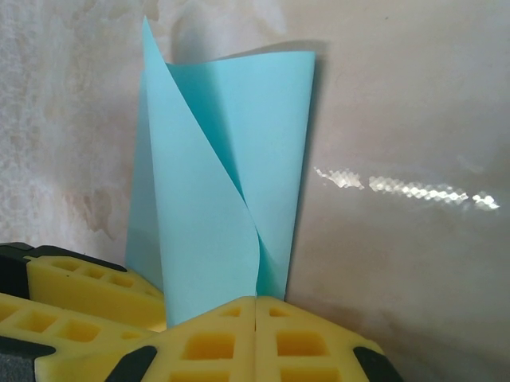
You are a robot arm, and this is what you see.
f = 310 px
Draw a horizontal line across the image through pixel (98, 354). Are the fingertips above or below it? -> above
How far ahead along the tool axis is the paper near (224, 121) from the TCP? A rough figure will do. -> 1 in
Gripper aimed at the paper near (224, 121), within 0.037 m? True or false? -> false
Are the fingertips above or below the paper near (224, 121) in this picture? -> below
